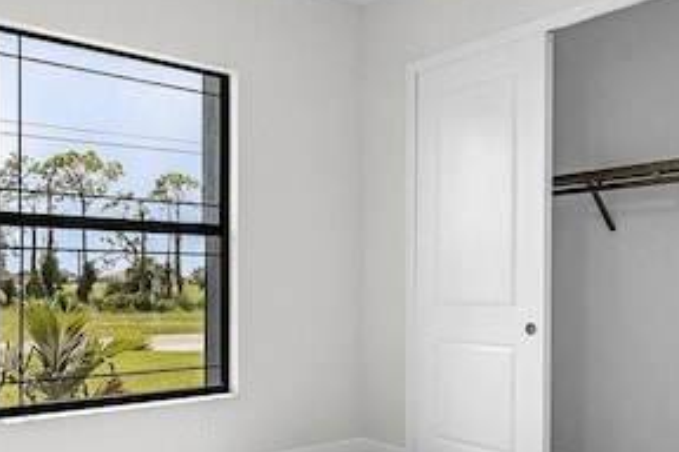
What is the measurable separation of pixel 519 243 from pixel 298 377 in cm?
151

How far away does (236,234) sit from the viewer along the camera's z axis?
13.3ft

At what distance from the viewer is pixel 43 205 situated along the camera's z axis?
3.56m

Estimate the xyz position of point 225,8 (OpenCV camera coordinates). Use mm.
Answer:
(-616, -1172, 4120)

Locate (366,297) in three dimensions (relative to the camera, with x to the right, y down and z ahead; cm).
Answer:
(17, 46, 459)

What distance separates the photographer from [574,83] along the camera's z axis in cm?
429

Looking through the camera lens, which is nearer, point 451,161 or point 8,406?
point 8,406

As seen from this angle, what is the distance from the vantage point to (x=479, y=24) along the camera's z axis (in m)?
3.98

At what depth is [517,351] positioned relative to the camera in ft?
12.1

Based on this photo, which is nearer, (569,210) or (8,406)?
(8,406)

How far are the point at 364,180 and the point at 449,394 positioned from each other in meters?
1.44

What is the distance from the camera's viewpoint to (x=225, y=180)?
4.14 metres

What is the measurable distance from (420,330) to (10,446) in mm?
2198

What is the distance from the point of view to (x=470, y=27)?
4.04m

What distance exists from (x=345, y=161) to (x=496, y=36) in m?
1.20

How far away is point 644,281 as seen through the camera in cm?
387

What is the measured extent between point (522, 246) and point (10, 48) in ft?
8.52

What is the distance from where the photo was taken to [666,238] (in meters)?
3.80

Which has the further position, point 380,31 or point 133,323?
point 380,31

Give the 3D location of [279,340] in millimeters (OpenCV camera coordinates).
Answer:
(-341, 661, 4202)

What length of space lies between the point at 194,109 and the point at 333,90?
2.98 feet
